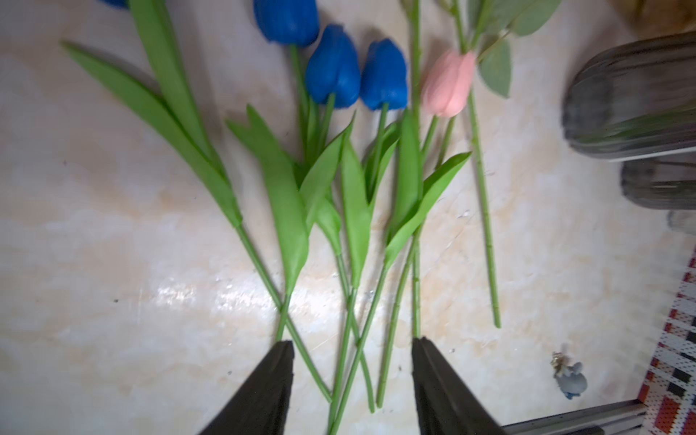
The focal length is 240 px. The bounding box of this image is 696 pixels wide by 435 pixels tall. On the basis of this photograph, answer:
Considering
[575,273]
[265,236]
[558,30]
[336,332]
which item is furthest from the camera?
[575,273]

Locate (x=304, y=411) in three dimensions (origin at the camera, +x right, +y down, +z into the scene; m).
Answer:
(-0.041, 0.158, 0.210)

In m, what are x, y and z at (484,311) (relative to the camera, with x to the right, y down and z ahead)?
(0.151, 0.102, 0.277)

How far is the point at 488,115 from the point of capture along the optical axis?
230 mm

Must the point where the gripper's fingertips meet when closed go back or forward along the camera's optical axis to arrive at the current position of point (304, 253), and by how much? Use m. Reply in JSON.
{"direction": "forward", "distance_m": 0.073}

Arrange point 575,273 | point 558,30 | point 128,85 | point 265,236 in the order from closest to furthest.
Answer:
point 128,85 < point 265,236 < point 558,30 < point 575,273

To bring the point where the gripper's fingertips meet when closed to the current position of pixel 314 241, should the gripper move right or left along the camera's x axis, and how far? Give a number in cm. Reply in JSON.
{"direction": "left", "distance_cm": 2.9}

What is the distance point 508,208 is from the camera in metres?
0.263

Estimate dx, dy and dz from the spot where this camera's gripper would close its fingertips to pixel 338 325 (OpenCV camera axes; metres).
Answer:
(-0.012, 0.038, 0.114)

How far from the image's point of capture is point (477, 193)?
243mm

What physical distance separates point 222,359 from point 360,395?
131mm

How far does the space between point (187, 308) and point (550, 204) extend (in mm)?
372

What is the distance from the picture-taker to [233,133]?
0.503ft

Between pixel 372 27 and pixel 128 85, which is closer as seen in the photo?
pixel 128 85

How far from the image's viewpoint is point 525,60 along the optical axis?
0.770 feet

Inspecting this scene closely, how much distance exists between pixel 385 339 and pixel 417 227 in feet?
0.346

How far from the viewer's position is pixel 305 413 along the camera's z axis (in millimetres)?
211

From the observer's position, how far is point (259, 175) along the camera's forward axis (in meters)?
0.167

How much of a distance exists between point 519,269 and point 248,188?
304 millimetres

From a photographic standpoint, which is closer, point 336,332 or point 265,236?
point 265,236

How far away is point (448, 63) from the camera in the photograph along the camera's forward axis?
0.176m

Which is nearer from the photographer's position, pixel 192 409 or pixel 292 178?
pixel 292 178

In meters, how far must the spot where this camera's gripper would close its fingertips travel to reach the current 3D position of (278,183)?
0.098

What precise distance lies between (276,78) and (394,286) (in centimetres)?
18.2

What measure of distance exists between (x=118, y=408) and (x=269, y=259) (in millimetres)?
127

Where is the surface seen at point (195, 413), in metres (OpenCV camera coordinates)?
(-0.113, 0.134, 0.176)

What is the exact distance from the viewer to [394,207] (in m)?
0.201
